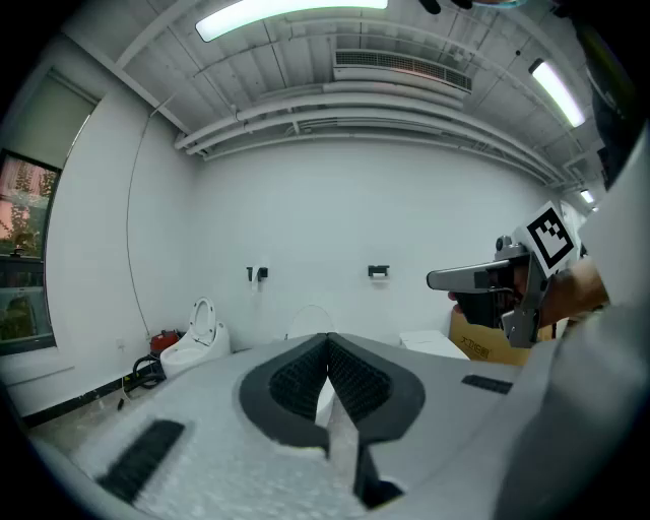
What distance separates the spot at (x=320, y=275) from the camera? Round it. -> The estimated depth of the spot at (x=320, y=275) from the camera is 1.4 metres.
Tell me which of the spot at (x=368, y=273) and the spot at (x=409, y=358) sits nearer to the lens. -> Weighing the spot at (x=368, y=273) against the spot at (x=409, y=358) for camera distance, the nearer is the spot at (x=409, y=358).
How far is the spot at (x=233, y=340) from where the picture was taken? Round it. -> The spot at (x=233, y=340) is at a depth of 1.5 metres.
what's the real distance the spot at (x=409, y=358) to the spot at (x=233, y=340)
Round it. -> Between the spot at (x=409, y=358) and the spot at (x=233, y=340), the distance is 2.0 metres.
